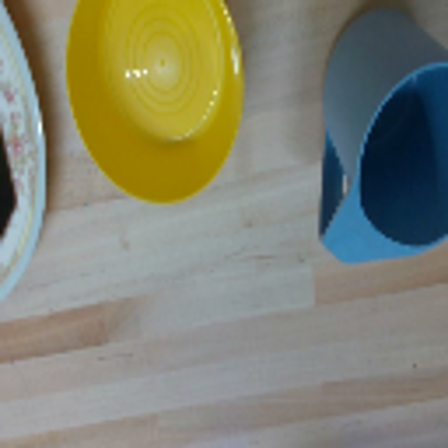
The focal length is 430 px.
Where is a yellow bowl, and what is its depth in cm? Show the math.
Position in the image: (155, 89)
Edge pixels: (71, 101), (239, 101)
Size in the image = 239 - 71 = 168 px
Real size ~ 12.3 cm
Distance = focal length * real size / size in the image = 430 * 12.3 / 168 = 31.5 cm
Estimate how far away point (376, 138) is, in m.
0.34
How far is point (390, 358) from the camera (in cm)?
42.2
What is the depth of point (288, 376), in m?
0.43
